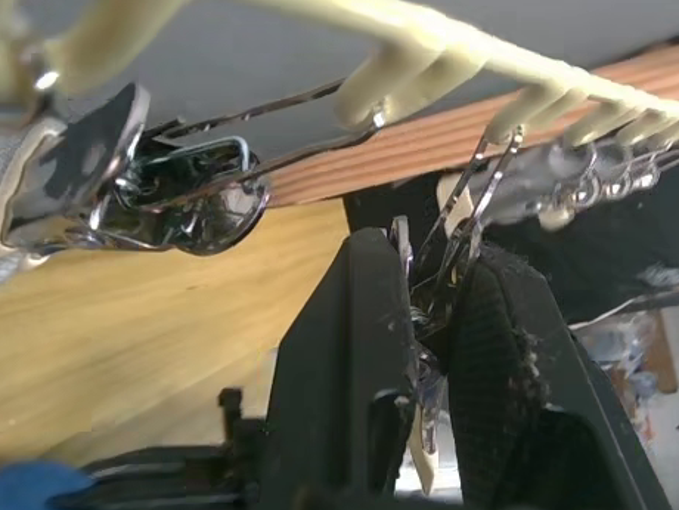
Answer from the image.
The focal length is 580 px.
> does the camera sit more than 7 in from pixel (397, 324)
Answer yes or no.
No.
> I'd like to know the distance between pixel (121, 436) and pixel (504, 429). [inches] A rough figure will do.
~12 in.
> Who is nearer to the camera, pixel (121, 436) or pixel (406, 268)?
Pixel (406, 268).
